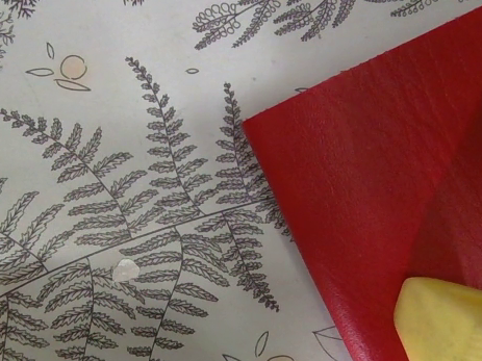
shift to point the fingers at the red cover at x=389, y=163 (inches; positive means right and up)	2, 1
